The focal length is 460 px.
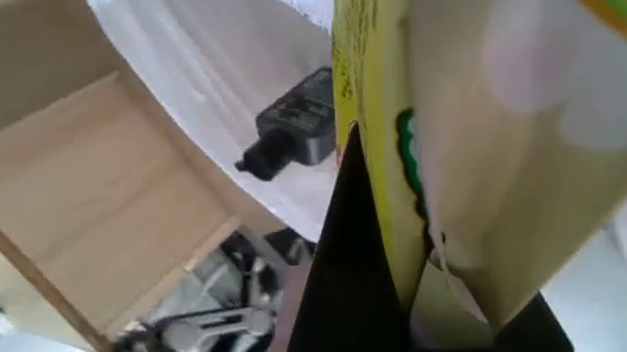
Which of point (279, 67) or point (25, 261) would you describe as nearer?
point (279, 67)

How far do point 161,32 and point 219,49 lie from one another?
5.3 cm

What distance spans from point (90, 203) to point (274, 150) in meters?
0.39

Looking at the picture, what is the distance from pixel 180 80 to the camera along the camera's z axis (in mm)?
425

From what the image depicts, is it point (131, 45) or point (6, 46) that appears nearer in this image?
point (131, 45)

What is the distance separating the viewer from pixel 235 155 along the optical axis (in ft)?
1.43

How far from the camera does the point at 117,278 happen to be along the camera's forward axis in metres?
0.66

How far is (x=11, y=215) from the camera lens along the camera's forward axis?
1.980ft

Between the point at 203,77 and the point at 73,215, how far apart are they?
1.097 feet

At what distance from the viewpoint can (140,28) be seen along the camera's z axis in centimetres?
40.8

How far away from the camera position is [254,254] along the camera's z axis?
1974 millimetres

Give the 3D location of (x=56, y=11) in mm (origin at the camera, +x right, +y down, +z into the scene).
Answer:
(-355, -229, 655)

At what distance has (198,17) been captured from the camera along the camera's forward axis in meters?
0.43

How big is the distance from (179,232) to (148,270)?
0.07 m

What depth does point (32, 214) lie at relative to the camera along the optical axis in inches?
24.20

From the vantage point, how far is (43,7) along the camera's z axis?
2.106 feet

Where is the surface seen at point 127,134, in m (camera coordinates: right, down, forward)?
(-0.271, -0.062, 0.694)

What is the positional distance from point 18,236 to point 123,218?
0.12 metres

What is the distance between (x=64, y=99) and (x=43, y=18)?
0.12 metres

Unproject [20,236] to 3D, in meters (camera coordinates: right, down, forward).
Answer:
(-0.364, 0.075, 0.604)

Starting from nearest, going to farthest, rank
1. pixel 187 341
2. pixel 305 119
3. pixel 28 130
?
pixel 305 119 < pixel 28 130 < pixel 187 341

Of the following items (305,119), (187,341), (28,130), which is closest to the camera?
(305,119)

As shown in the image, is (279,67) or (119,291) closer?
(279,67)
